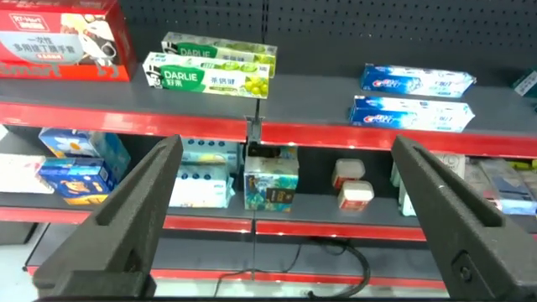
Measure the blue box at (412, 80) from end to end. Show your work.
Physical size ≈ 20.3 cm
Edge pixels: (362, 76), (468, 86)
Size in the image = √((468 − 362)² + (86 − 76)²) = 106 px
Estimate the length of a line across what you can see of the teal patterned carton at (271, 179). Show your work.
Physical size ≈ 12.8 cm
Edge pixels: (244, 179), (297, 179)
Size in the image = 297 − 244 = 53 px
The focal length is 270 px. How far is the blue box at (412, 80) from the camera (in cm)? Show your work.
Depth = focal length × physical size ÷ size in the image = 270 × 20.3 ÷ 106 = 51.7 cm
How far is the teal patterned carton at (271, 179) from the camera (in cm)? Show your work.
Depth = focal length × physical size ÷ size in the image = 270 × 12.8 ÷ 53 = 65.2 cm
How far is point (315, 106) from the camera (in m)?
0.501
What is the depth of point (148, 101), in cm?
47.1
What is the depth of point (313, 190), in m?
0.867
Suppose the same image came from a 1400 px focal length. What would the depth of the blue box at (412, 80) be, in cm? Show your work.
Depth = focal length × physical size ÷ size in the image = 1400 × 20.3 ÷ 106 = 268.1 cm
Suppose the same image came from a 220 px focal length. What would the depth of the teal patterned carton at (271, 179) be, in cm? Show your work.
Depth = focal length × physical size ÷ size in the image = 220 × 12.8 ÷ 53 = 53.1 cm
